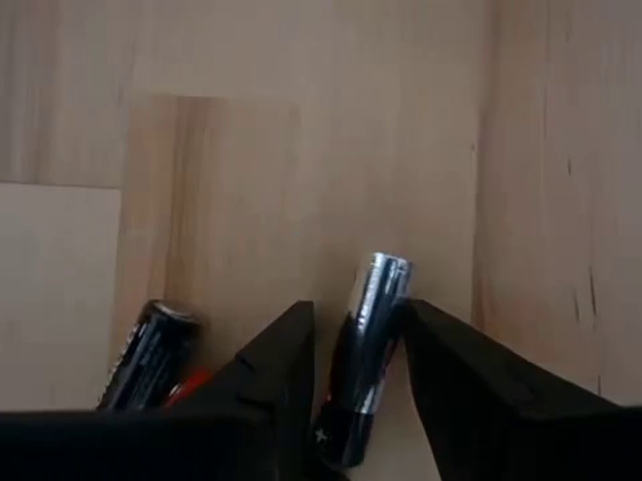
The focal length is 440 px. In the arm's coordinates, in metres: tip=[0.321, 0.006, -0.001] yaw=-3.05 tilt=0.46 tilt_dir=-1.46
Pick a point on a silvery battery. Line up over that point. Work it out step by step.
Silvery battery: pixel (364, 350)
Going straight down, the gripper lands at: (363, 319)
Gap right in the picture: about -0.001 m
Gap up in the picture: about -0.006 m
Picture right, in the arm's axes = (cos(yaw), sin(yaw)) = (cos(-3.05), sin(-3.05)) = (-0.996, -0.091)
Picture up, in the arm's axes = (-sin(yaw), cos(yaw)) = (0.091, -0.996)
Move = gap right * picture right + gap up * picture up = -0.001 * (-0.996, -0.091) + (-0.006) * (0.091, -0.996) = (0.000, 0.006) m
Target = tip + move = (0.321, 0.006) + (0.000, 0.006) = (0.321, 0.012) m
Length of the move = sqrt(0.000^2 + 0.006^2) = 0.006 m
Lined up already (within 0.02 m)? 0.006 < 0.02, so yes
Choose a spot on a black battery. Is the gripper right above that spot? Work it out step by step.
Black battery: pixel (147, 354)
Going straight down, the gripper lands at: (363, 319)
Gap right in the picture: about -0.051 m
Gap up in the picture: about -0.006 m
Picture right, in the arm's axes = (cos(yaw), sin(yaw)) = (cos(-3.05), sin(-3.05)) = (-0.996, -0.091)
Picture up, in the arm's axes = (-sin(yaw), cos(yaw)) = (0.091, -0.996)
Move = gap right * picture right + gap up * picture up = -0.051 * (-0.996, -0.091) + (-0.006) * (0.091, -0.996) = (0.050, 0.011) m
Target = tip + move = (0.321, 0.006) + (0.050, 0.011) = (0.371, 0.017) m
Length of the move = sqrt(0.050^2 + 0.011^2) = 0.051 m
Lined up (within 0.02 m)? 0.051 >= 0.02, so no
